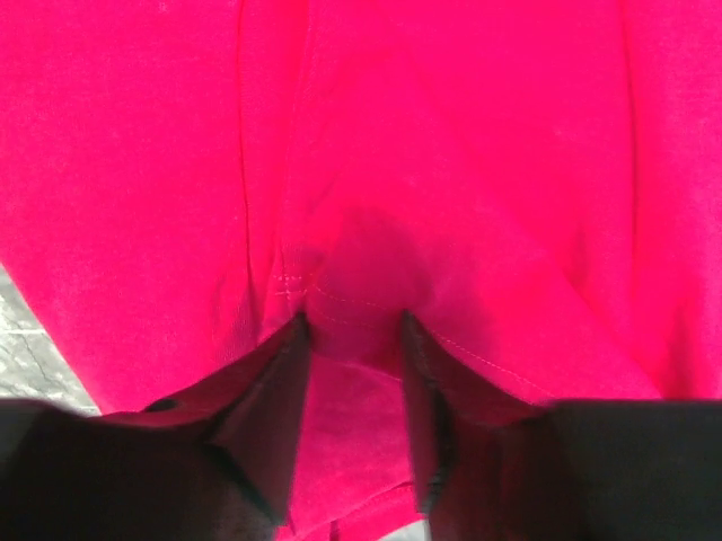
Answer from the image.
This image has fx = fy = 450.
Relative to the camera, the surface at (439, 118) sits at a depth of 11.7 cm.
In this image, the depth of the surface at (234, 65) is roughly 11.1 cm.
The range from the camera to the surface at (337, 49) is 10.8 cm.
